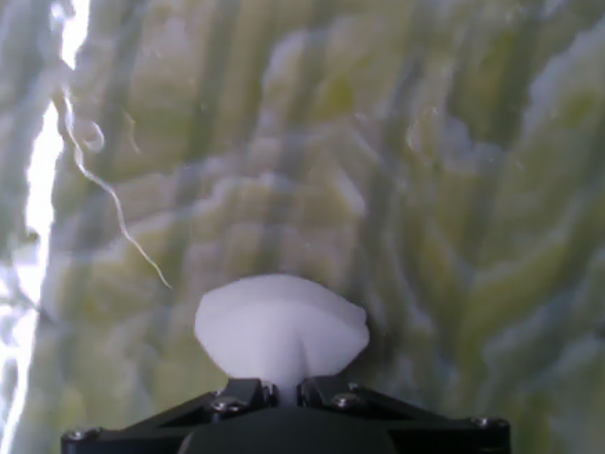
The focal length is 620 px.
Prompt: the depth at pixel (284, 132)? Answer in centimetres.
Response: About 26.0 centimetres from the camera.

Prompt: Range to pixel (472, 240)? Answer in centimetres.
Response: Maybe 25.4 centimetres.

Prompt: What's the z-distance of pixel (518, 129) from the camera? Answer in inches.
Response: Roughly 9.8 inches.

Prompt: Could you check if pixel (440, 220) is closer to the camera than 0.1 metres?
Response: no

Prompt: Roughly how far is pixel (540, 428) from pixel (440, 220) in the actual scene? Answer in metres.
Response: They're about 0.093 metres apart.

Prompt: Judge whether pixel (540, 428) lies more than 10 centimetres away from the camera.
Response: yes

